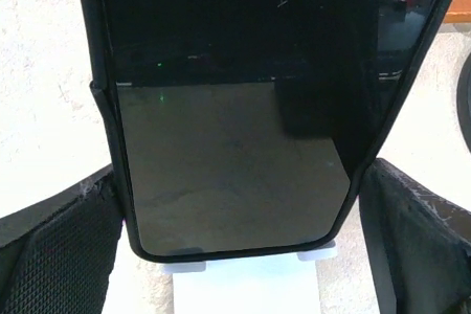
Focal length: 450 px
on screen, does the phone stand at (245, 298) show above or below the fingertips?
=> below
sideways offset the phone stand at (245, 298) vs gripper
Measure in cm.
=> left 0.6 cm
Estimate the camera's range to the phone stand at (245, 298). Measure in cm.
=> 20.3 cm
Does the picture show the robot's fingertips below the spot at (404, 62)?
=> yes
